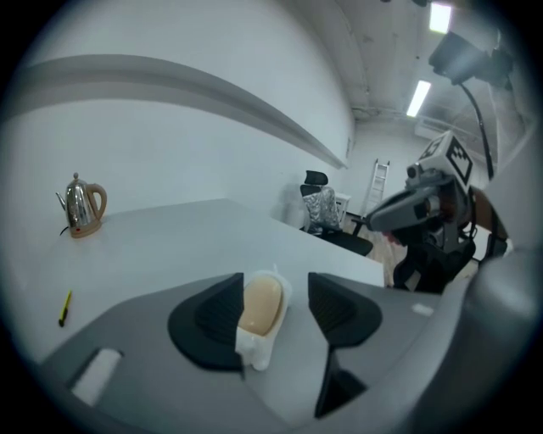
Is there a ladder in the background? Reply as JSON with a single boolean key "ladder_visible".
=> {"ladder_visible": true}
Estimate depth: the soap near <262, 304>. In cm, please. Use a full sentence.
=> In this image, the depth of the soap near <262, 304> is roughly 16.1 cm.
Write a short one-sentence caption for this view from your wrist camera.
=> A robot gripper is positioned around a beige and white object at a white table, with a shiny kettle off to the left.
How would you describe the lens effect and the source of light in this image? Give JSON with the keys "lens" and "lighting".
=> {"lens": "wide-angle fisheye with dark corners", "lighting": "bright overhead ceiling lights"}
Is pixel <307, 177> nearer to the camera than pixel <310, 147>, or the other way round? Use a full sentence.
=> When pixel <310, 147> and pixel <307, 177> are compared by distance to the camera, the closer is pixel <307, 177>.
